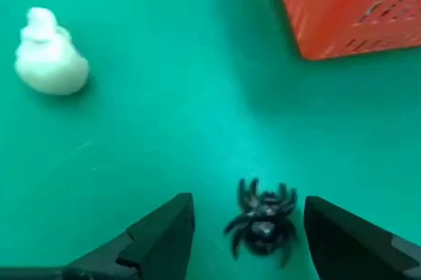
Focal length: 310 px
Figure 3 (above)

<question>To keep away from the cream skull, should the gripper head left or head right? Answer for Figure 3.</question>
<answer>Right.</answer>
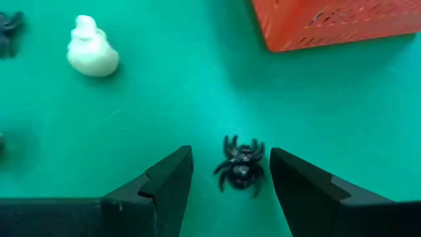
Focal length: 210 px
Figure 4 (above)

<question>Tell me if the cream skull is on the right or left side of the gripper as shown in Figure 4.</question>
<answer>Left.</answer>
